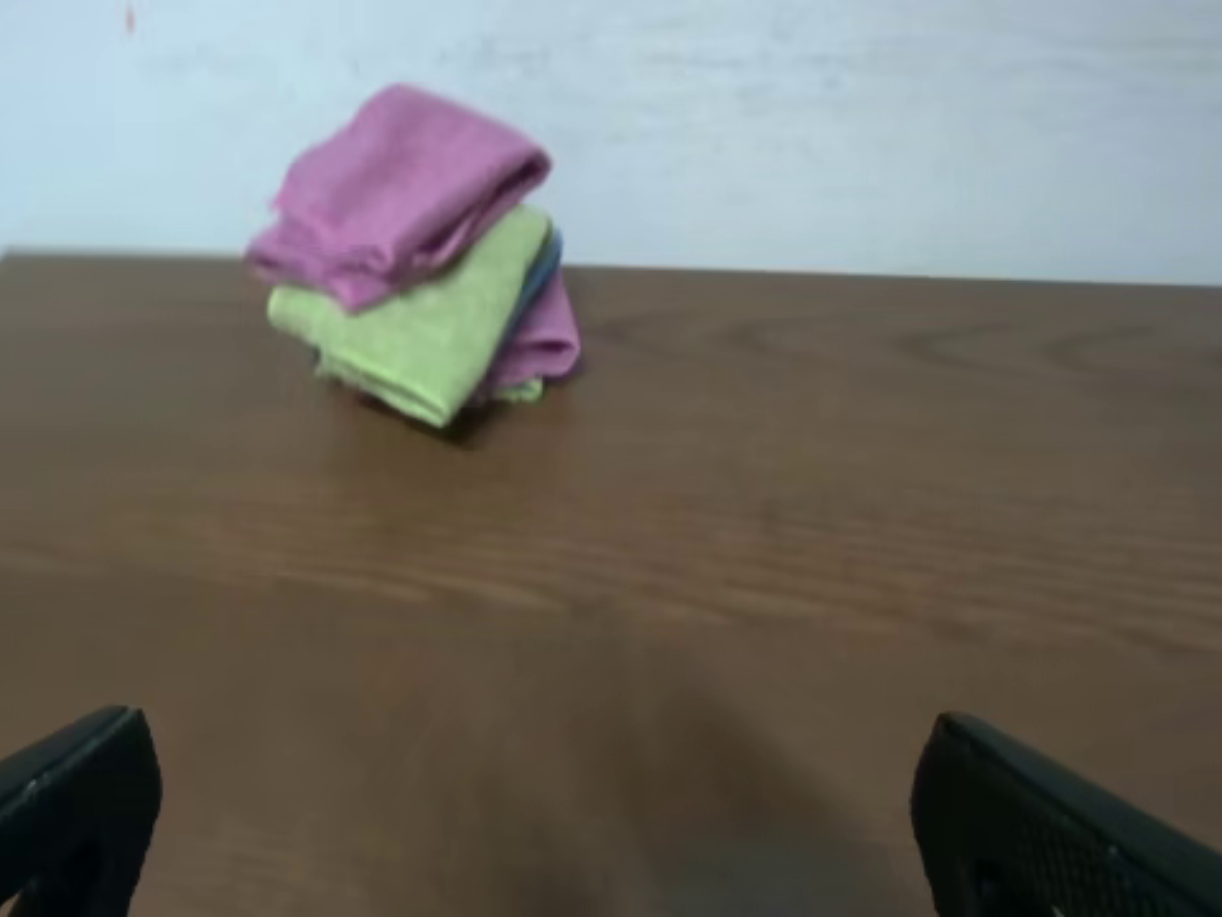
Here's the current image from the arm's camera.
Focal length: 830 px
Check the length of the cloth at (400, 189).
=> about 5.9 inches
